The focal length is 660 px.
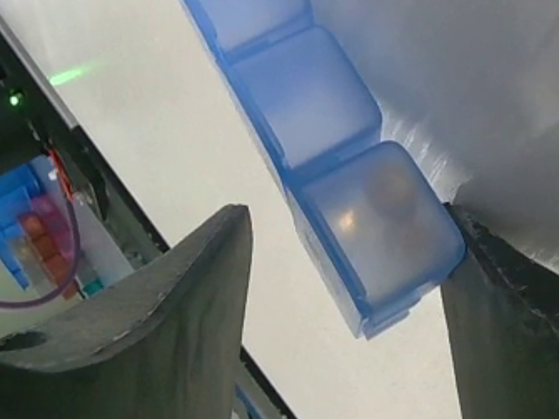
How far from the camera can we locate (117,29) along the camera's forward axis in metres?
0.280

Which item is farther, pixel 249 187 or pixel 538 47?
pixel 249 187

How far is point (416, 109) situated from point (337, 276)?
0.136ft

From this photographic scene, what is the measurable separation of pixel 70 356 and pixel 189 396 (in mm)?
29

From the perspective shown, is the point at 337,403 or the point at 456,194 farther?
the point at 337,403

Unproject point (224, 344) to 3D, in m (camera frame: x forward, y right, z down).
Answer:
(0.118, -0.009, 0.023)

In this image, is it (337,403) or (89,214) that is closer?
(337,403)

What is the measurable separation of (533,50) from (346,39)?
51 mm

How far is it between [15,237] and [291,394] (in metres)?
0.605

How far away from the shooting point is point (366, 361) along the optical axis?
9.66 inches

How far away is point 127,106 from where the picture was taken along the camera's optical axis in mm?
331

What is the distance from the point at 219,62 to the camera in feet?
0.413

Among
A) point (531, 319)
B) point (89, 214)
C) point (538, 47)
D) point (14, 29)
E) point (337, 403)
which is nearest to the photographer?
point (531, 319)

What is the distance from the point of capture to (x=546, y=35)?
0.098m

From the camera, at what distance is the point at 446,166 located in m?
0.139

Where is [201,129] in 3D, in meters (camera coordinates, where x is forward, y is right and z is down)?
(0.259, -0.030, -0.032)

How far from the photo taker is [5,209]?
2.813 feet

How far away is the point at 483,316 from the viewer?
10.0 cm

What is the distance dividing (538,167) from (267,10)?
0.197 ft

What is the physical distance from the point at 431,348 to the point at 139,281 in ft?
0.387

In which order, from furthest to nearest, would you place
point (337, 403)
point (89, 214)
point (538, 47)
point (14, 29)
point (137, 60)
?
point (89, 214) > point (14, 29) > point (337, 403) > point (137, 60) > point (538, 47)

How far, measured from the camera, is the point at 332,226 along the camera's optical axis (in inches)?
4.73

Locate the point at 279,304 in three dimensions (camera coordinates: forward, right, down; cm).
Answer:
(29.6, 0.1, 4.2)
